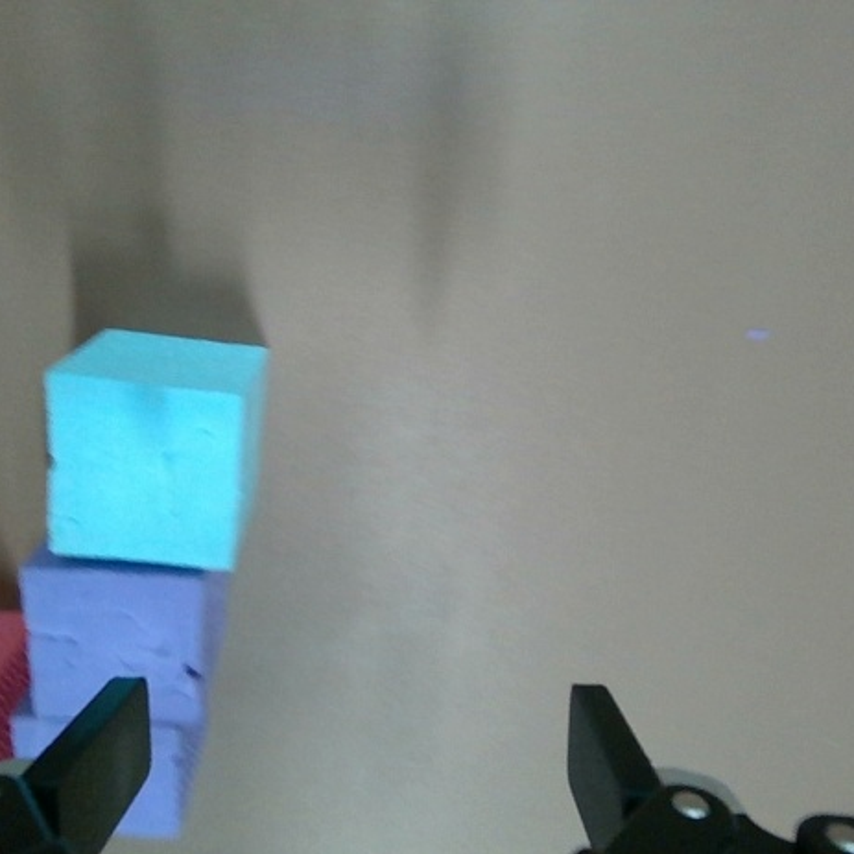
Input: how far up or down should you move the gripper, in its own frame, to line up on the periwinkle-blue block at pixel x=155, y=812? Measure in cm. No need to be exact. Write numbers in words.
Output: Eight centimetres down
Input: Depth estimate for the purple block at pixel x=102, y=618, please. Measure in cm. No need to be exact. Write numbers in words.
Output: Twenty-three centimetres
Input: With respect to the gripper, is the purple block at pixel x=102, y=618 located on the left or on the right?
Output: Left
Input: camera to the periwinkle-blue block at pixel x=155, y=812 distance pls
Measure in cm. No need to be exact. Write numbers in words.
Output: Twenty-six centimetres
